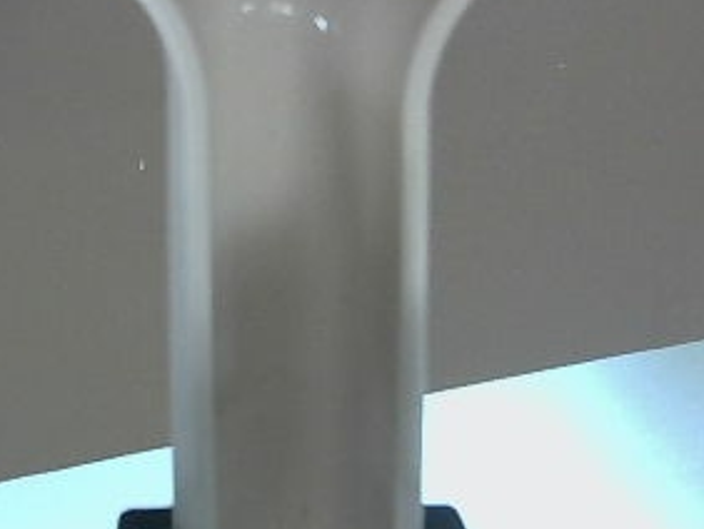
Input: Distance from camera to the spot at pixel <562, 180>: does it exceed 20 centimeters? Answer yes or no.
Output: Yes.
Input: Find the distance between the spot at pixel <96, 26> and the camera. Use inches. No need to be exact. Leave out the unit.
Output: 15
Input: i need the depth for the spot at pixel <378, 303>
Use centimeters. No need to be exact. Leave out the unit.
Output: 14
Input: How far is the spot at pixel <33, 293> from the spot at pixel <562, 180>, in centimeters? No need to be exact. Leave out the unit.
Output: 22
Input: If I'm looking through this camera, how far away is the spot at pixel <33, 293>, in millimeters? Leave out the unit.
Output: 445
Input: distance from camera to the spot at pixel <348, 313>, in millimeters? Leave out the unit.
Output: 141
